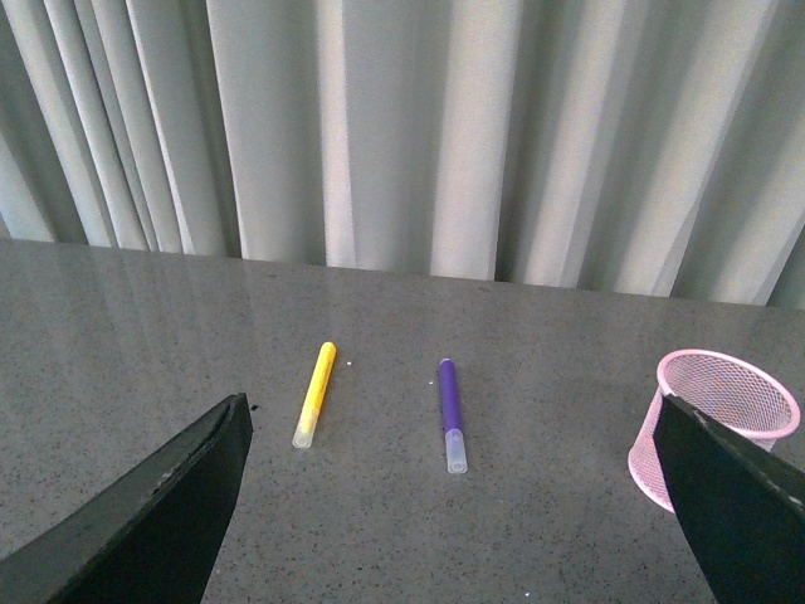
**Compute the lateral displacement of the cup located at column 727, row 385 from the center of the fingertips.
[A] left: 24 cm [B] right: 24 cm**
B

**Which direction, left or right, aligns the end effector with the yellow marker located at column 316, row 394?
[A] right [B] left**
B

**If the gripper moves 10 cm in the direction it points, is it still short of the cup located at column 727, row 385, or not?
[A] No [B] Yes**
B

**The purple pen located at column 449, row 413 within 50 cm of the fingers' ends?
[A] Yes [B] No**
A

**How far forward must the end effector still travel before its fingertips draw level with the yellow marker located at column 316, row 394?
[A] 44 cm [B] 28 cm**
B

